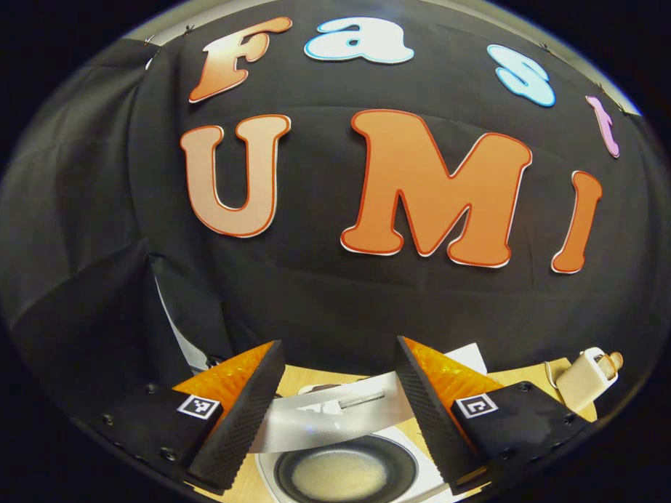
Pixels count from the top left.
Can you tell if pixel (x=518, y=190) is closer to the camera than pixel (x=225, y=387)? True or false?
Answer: False.
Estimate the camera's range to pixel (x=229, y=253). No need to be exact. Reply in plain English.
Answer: About 559 mm from the camera.
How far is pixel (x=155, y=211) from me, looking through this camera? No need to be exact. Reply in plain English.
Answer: Looks like 555 mm.
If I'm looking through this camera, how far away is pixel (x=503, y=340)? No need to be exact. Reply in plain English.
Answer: That's 467 mm.
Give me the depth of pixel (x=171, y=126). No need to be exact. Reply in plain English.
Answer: Maybe 464 mm.
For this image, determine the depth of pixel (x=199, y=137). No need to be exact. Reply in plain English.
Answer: Around 444 mm.
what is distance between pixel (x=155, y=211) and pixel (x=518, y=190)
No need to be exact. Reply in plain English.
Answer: ~950 mm
